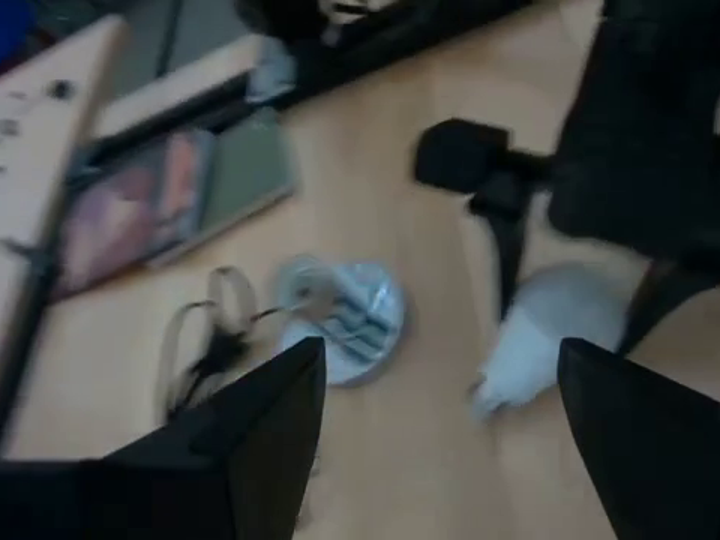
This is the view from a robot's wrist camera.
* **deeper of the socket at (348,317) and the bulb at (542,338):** the socket
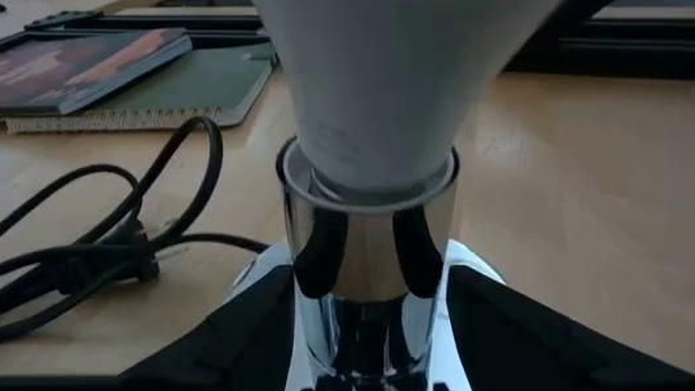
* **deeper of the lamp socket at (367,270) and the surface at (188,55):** the surface at (188,55)
